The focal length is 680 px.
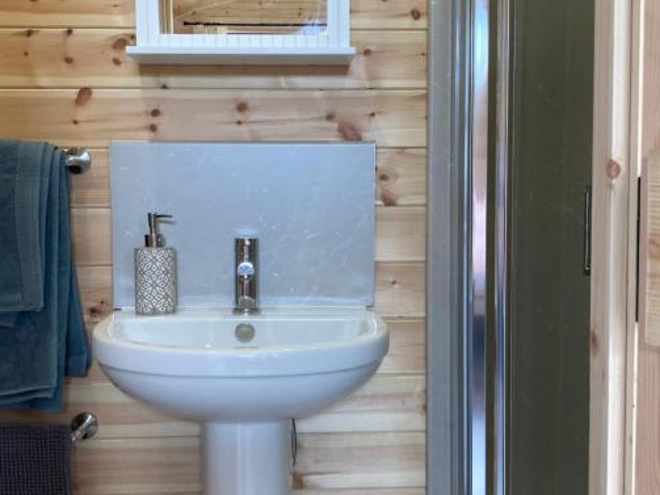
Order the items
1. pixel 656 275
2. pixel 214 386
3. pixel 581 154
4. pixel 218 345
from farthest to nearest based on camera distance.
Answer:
pixel 218 345, pixel 214 386, pixel 581 154, pixel 656 275

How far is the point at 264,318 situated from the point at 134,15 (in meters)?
0.68

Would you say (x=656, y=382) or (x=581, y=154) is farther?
(x=581, y=154)

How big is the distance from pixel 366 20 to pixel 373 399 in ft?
2.65

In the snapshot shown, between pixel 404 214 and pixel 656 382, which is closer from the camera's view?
pixel 656 382

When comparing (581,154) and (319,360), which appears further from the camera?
(319,360)

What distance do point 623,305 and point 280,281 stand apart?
926 millimetres

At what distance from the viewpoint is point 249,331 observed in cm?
131

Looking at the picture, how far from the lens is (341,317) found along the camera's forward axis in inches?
53.1

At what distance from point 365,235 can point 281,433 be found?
1.48 ft

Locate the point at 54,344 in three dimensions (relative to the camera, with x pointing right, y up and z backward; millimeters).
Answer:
(-536, -189, -1314)

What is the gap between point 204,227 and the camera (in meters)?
1.43

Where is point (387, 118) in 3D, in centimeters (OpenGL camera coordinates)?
(12, 27, -144)

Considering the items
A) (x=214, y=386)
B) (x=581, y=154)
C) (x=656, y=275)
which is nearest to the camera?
(x=656, y=275)

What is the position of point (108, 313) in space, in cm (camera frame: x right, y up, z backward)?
(-47, -14, -145)

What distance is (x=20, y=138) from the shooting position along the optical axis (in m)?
1.42

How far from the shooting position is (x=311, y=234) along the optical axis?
1.45 m

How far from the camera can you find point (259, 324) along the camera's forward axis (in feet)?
4.31

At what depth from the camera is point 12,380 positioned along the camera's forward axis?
1312 mm

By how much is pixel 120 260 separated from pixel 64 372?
0.25m

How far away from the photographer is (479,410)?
125 centimetres

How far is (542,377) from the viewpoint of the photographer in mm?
1011

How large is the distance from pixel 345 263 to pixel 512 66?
0.56 meters
